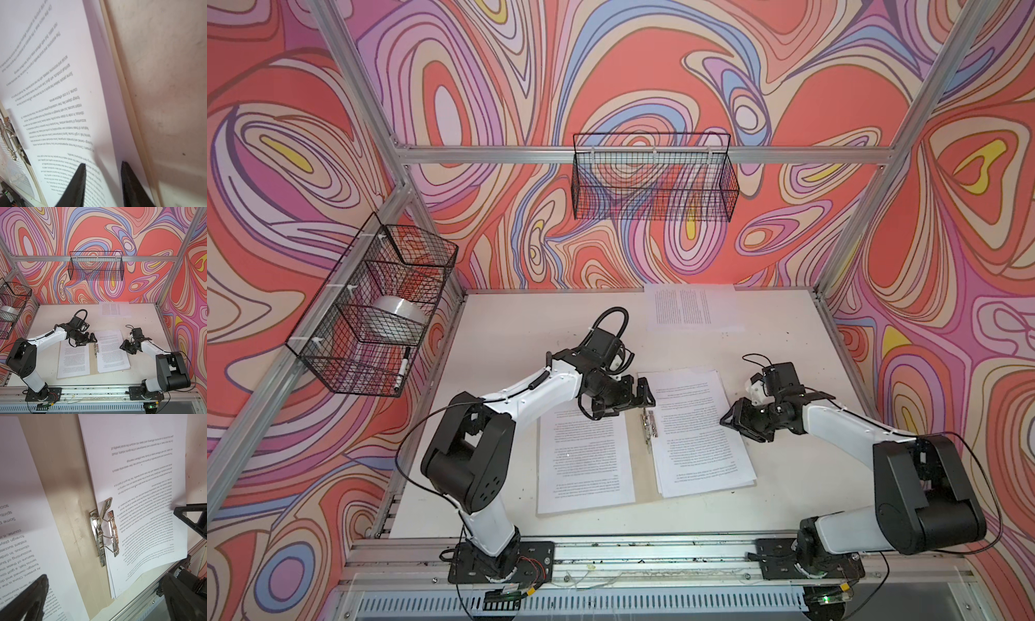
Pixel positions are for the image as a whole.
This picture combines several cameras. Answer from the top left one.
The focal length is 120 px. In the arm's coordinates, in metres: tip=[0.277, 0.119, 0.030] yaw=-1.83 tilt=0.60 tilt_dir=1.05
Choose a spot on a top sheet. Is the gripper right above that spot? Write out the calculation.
Top sheet: at (53, 89)
Where the gripper would land: (112, 155)
Offset right in the picture: about -0.066 m
Offset up in the picture: about 0.052 m
Picture right, in the arm's axes = (cos(yaw), sin(yaw)) = (cos(-1.83), sin(-1.83)) = (-0.256, -0.967)
Picture up, in the arm's axes = (-sin(yaw), cos(yaw)) = (0.967, -0.256)
Move = offset right * picture right + offset up * picture up = -0.066 * (-0.256, -0.967) + 0.052 * (0.967, -0.256) = (0.067, 0.051) m
Target = tip + move = (0.277, 0.119) + (0.067, 0.051) = (0.344, 0.170) m
Distance to move = sqrt(0.067^2 + 0.051^2) = 0.084 m
Lined up (within 0.02 m)? 0.084 >= 0.02, so no
